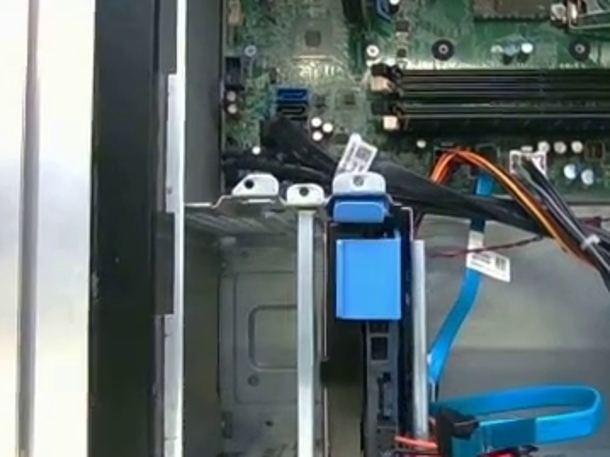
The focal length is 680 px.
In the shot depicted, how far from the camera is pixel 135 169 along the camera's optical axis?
0.21m

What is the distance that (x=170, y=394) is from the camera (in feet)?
0.71

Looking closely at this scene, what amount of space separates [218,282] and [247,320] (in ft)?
0.09

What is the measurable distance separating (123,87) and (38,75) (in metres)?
0.22

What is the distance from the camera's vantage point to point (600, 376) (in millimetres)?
362

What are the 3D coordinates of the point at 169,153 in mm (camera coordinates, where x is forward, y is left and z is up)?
(221, 43, 24)

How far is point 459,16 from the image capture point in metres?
0.37

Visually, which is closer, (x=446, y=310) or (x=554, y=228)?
(x=554, y=228)

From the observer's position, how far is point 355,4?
327 millimetres

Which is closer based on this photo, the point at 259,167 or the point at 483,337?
the point at 259,167

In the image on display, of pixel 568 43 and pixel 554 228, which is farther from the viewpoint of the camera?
pixel 568 43

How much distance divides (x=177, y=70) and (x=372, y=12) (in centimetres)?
18.1

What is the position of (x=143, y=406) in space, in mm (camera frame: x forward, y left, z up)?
(210, 49, -54)

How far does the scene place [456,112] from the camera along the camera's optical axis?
0.35 metres

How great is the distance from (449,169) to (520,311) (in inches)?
3.86

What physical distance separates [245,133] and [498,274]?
15.6cm

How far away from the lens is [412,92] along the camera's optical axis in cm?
35.8

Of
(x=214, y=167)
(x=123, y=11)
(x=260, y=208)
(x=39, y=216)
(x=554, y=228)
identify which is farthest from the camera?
(x=39, y=216)

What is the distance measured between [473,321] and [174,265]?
0.21 meters

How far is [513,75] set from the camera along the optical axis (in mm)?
355

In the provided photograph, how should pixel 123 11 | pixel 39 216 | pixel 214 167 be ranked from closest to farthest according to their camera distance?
pixel 123 11 < pixel 214 167 < pixel 39 216

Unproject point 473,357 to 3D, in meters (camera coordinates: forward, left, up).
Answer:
(0.371, -0.095, -0.073)

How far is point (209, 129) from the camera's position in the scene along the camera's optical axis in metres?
0.34
